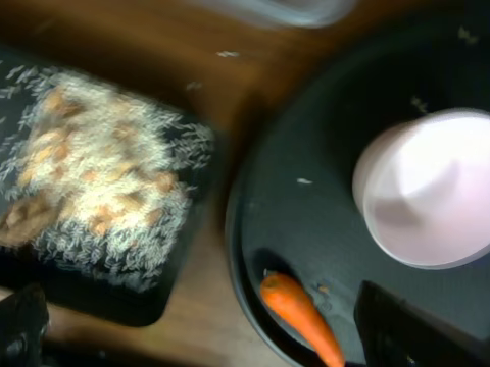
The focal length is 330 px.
Say whether the carrot at 286,297 is less than 10 cm from the pincer tips. Answer: nope
Determine if the end effector, advanced 44 cm along its pointing direction, would still be short of the white bowl at 440,176. Answer: nope
Can you see if the white bowl at 440,176 is left of the fingertips? Answer: nope
